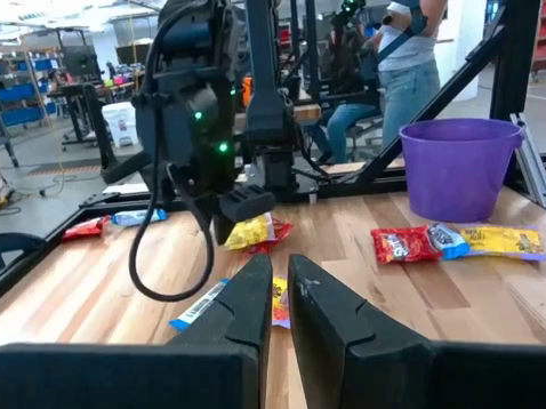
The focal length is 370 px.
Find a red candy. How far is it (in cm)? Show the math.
Pixel: (403, 245)
Opposite edges: (374, 246), (430, 242)
Size in the image = √((430 - 374)² + (246 - 242)²) = 56 px
Physical size ≈ 6.5 cm
Distance from the camera = focal length · physical size / size in the image = 370 · 6.5 / 56 = 42.9 cm
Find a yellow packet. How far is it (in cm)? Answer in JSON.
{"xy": [495, 240], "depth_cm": 42.5}
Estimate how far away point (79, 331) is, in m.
0.388
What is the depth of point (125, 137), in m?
5.242
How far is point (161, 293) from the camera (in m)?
0.437
